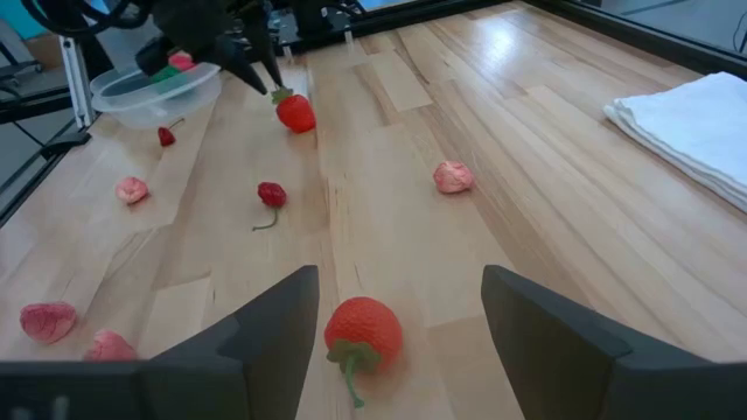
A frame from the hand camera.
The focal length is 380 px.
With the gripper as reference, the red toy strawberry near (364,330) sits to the left.
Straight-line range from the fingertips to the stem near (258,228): 0.22 meters.
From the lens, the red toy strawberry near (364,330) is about 0.19 meters away.
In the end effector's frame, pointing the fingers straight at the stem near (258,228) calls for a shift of 0.10 meters left and 0.06 meters down.
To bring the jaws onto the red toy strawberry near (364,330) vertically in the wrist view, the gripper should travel 0.06 meters down.
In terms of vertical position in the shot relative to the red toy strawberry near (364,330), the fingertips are further up.
